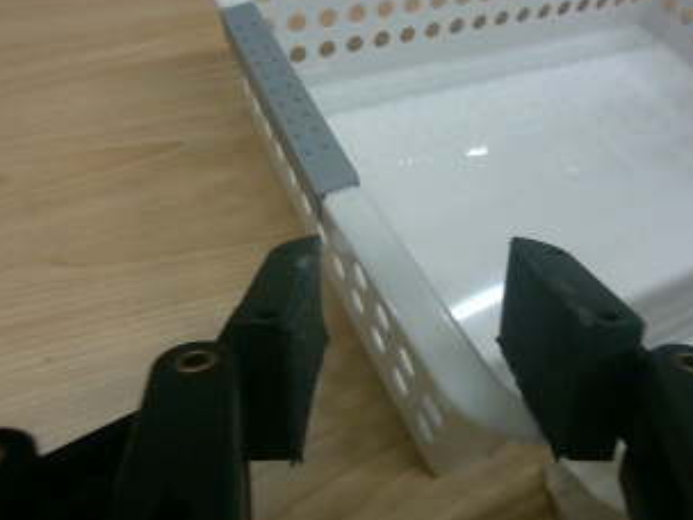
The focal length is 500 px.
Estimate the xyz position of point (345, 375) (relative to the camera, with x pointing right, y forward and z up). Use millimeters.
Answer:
(0, 171, -40)

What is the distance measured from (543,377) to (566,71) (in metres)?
0.25

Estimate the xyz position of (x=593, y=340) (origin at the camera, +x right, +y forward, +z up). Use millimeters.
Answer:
(36, 71, -12)

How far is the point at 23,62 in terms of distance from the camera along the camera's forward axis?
0.25 metres

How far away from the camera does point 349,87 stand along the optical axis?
0.834ft

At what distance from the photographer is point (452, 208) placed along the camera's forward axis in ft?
0.72

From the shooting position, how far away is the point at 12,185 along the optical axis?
8.17 inches

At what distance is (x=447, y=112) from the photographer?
0.25 meters

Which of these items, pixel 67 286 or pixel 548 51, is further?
pixel 548 51

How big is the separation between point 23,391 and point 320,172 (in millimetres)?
125

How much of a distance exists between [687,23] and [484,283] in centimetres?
23.0

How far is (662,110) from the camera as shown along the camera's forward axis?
267 millimetres

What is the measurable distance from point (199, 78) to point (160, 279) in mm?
121

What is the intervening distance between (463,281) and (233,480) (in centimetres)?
15.8

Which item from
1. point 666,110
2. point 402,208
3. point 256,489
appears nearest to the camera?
point 256,489

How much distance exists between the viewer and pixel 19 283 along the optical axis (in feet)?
0.60

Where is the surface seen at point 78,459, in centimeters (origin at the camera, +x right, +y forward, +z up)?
(-3.4, 6.4, -2.6)

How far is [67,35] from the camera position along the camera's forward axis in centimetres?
26.7

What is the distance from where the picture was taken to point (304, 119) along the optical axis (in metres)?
0.12

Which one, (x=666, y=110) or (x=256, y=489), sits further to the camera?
(x=666, y=110)

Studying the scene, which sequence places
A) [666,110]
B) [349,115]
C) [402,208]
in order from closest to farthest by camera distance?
[402,208]
[349,115]
[666,110]

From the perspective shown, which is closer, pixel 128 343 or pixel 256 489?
pixel 256 489

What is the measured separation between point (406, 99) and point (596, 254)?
4.77 inches
